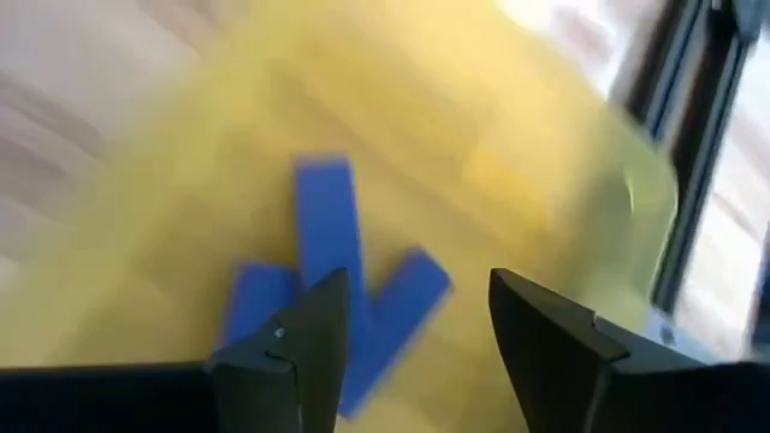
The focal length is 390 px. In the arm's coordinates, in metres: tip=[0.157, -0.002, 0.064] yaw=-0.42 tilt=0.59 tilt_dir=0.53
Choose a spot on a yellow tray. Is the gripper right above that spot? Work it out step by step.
Yellow tray: pixel (511, 178)
Where the gripper would land: (350, 274)
Gap right in the picture ≈ 0.100 m
Gap up in the picture ≈ 0.056 m
Picture right, in the arm's axes = (cos(yaw), sin(yaw)) = (cos(-0.42), sin(-0.42)) = (0.913, -0.408)
Picture up, in the arm's axes = (-sin(yaw), cos(yaw)) = (0.408, 0.913)
Move = gap right × picture right + gap up × picture up = 0.100 × (0.913, -0.408) + 0.056 × (0.408, 0.913) = (0.114, 0.010) m
New position = tip + move = (0.157, -0.002) + (0.114, 0.010) = (0.271, 0.008) m
Distance to move = √(0.114² + 0.010²) = 0.114 m
Lined up (within 0.02 m)? 0.114 ≥ 0.02, so no
